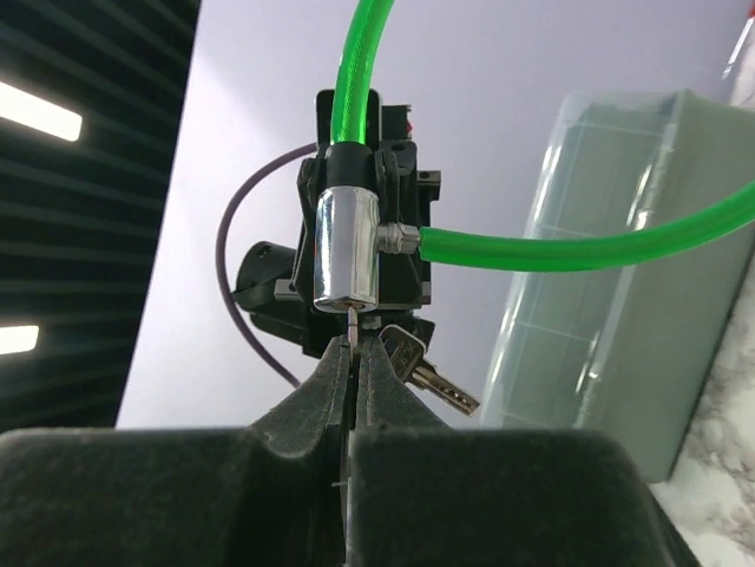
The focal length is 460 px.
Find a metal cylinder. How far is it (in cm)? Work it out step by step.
Position in the image: (347, 209)
Edges: (345, 312), (347, 186)
Size in the image = sqrt((347 - 345)^2 + (312 - 186)^2) = 126 px
True size: about 4.2 cm
Depth = focal length * true size / size in the image = 460 * 4.2 / 126 = 15.3 cm
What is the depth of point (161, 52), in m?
3.048
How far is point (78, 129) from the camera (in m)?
2.618
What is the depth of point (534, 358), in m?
0.525
